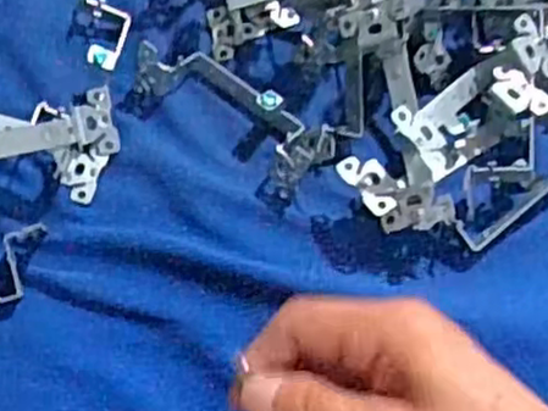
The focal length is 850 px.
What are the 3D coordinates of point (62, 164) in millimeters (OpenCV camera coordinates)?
(-105, -21, 415)

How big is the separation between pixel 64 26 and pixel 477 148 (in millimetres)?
227

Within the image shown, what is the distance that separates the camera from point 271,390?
0.326 metres

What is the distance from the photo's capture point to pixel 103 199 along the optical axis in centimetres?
41.5

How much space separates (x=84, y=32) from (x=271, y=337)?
0.706 feet

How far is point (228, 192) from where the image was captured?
42.1cm

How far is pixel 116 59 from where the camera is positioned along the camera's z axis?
1.414 ft

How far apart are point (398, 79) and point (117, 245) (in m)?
0.161

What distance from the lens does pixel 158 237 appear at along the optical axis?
16.09 inches

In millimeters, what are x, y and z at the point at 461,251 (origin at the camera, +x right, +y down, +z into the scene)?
(88, 22, 413)

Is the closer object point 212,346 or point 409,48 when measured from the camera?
point 212,346

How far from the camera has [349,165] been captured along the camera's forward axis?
1.317 ft

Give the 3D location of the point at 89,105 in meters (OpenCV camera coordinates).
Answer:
(-0.092, -0.050, 0.420)

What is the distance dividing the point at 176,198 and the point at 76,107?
2.66 inches

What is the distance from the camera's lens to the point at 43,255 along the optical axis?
0.399 meters

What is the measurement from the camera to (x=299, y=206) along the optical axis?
418 mm

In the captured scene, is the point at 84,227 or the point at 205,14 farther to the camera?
the point at 205,14

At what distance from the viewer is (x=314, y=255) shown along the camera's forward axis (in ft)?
1.340

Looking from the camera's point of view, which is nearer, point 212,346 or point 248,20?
point 212,346

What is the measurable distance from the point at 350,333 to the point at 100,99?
185 mm
